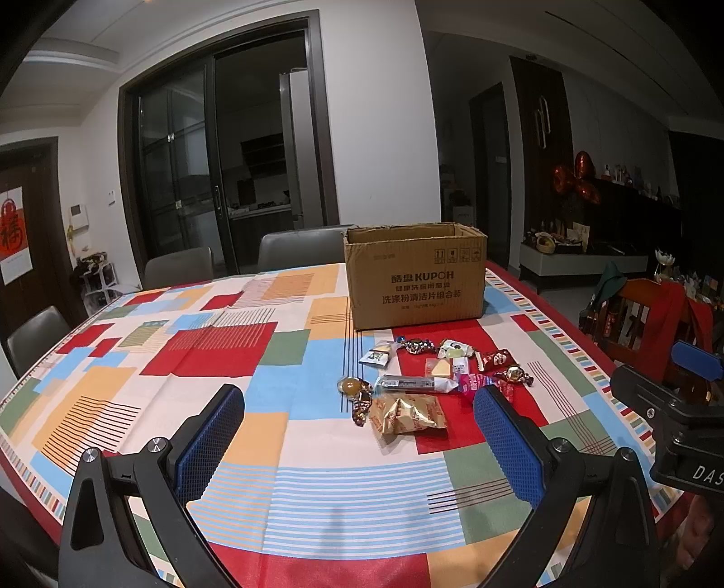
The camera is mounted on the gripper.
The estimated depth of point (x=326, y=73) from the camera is 115 centimeters.
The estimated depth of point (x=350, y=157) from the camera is 139 centimeters.
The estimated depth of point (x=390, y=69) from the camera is 115 centimeters.
